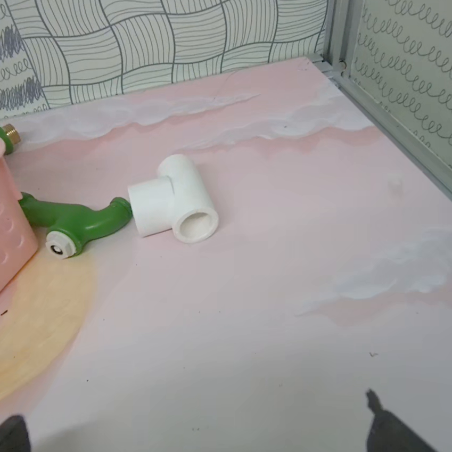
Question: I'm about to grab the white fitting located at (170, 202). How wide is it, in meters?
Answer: 0.057

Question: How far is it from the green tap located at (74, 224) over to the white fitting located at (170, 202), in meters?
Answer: 0.075

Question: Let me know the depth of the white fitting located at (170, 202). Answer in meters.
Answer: 0.263

